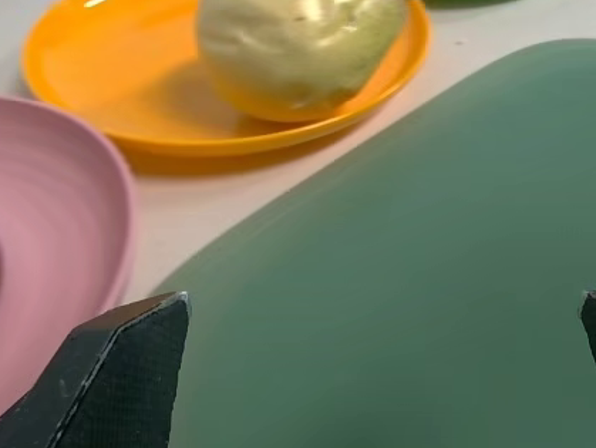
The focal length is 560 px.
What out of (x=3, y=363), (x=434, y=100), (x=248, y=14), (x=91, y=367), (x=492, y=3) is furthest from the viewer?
(x=492, y=3)

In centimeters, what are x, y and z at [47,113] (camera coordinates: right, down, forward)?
(-10.1, -4.4, 23.6)

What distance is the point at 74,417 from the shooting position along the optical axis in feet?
0.204

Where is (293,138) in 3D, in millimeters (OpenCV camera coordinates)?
(-1, -35, 233)

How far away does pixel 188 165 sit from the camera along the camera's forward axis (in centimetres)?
24.0

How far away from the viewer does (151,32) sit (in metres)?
0.327

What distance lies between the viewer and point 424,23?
287 mm

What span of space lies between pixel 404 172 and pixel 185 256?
0.093m

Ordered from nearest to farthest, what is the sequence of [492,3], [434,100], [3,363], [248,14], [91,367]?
[91,367], [3,363], [248,14], [434,100], [492,3]

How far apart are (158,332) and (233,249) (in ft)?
0.372

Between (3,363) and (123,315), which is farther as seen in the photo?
(3,363)

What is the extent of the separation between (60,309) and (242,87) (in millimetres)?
107

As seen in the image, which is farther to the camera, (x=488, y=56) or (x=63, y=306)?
(x=488, y=56)

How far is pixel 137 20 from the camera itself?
33.4 centimetres

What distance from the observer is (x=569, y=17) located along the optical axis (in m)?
0.322

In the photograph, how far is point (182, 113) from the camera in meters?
0.266

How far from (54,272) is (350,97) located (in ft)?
0.429

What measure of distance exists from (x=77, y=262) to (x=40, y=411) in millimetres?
141

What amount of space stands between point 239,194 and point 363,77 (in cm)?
6.8

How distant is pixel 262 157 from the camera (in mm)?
243

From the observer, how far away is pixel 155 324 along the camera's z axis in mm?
86

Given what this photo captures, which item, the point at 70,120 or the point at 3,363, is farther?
the point at 70,120

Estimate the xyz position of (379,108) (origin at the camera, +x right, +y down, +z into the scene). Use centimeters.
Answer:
(3.8, -5.3, 26.3)
